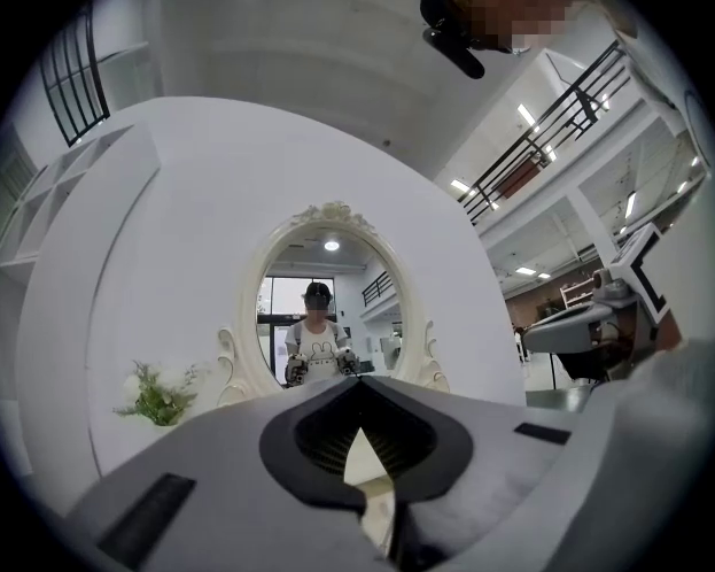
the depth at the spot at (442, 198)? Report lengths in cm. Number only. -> 111.1
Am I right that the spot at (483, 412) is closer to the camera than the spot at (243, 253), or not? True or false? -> true
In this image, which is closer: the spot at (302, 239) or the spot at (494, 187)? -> spot at (302, 239)
